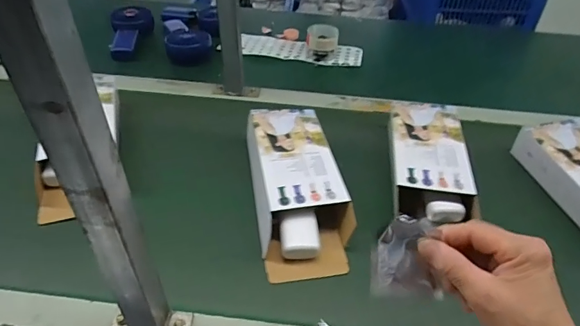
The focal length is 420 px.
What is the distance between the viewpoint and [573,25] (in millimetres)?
1877

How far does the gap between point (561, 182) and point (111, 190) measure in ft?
1.862

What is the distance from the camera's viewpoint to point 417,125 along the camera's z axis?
0.628m

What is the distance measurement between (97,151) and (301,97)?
52.4 cm

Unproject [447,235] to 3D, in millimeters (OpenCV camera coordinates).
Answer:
(132, 61, 353)

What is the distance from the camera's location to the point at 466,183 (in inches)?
21.03

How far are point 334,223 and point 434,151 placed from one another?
0.173 m

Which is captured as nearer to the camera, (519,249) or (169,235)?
(519,249)

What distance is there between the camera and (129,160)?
0.674m

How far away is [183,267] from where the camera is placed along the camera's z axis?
66.3 centimetres

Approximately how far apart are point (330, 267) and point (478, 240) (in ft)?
0.656

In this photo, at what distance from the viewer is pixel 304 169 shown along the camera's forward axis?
0.544 meters

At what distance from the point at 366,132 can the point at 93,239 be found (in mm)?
485

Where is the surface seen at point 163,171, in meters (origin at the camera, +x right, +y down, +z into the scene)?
(-0.207, 0.014, 0.690)

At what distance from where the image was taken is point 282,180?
1.738ft

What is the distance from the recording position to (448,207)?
532 mm

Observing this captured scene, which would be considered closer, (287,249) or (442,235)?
(442,235)

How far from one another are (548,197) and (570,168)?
2.10 inches

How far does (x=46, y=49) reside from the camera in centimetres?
21.9

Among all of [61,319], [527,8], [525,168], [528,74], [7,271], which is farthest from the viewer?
[527,8]

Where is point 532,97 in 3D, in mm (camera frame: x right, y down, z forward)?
(855, -232, 1489)

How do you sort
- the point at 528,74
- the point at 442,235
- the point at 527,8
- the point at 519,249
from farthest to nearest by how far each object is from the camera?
the point at 527,8
the point at 528,74
the point at 442,235
the point at 519,249

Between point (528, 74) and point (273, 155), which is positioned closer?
point (273, 155)
